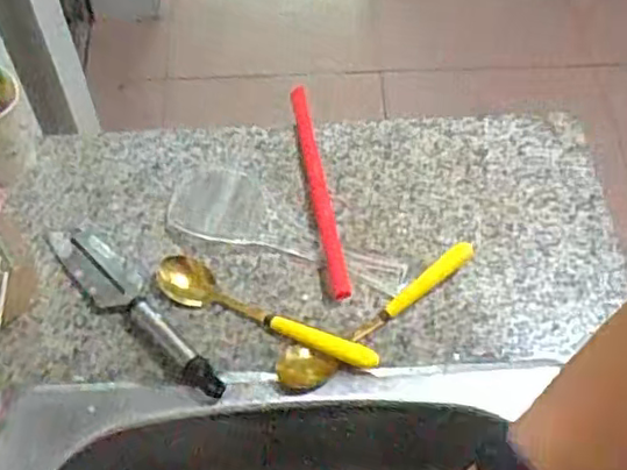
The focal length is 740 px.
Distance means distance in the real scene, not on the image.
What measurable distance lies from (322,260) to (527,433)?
0.251 meters

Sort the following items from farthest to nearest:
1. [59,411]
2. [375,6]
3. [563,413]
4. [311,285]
[375,6]
[311,285]
[59,411]
[563,413]

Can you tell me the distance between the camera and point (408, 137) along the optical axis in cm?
63.6

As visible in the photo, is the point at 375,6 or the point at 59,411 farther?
the point at 375,6

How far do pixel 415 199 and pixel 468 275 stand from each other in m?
0.078

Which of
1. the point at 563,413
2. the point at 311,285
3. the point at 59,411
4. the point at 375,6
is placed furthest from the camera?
the point at 375,6

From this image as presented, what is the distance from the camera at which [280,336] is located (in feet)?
1.781

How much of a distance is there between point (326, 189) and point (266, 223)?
0.061 meters

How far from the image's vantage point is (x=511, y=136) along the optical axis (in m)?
0.637

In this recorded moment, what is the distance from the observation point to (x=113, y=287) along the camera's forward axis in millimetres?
555

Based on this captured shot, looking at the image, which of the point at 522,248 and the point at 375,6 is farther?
the point at 375,6

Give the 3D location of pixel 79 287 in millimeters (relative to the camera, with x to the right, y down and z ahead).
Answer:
(-178, 40, 556)

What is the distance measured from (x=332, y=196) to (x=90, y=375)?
23.5cm

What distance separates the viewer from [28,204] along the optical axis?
1.926 ft

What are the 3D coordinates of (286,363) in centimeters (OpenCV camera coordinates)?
(-1.9, 8.9, 51.3)

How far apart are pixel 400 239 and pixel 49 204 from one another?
28.3 centimetres

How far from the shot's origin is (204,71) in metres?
1.567

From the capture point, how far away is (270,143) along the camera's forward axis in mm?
630

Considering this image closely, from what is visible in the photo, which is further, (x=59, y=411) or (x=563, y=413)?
(x=59, y=411)

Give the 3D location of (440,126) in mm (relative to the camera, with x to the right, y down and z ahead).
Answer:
(109, -94, 643)

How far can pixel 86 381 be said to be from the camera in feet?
1.708

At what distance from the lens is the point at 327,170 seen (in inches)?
24.32

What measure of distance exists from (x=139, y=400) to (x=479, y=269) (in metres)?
0.271
